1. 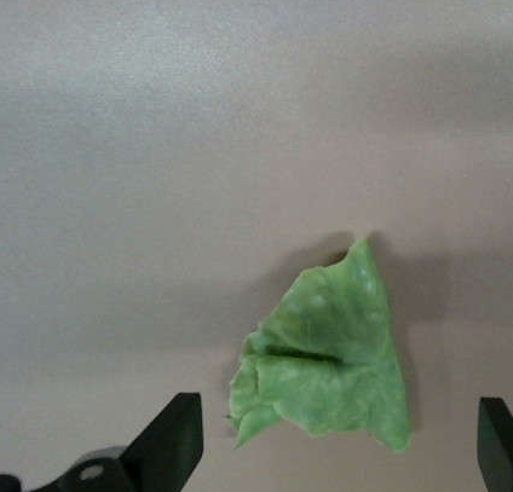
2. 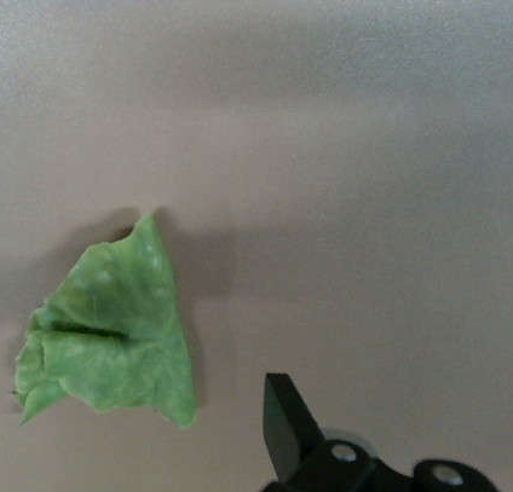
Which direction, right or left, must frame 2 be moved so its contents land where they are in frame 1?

right

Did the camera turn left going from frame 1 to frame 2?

no

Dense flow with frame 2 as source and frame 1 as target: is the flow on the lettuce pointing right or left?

right

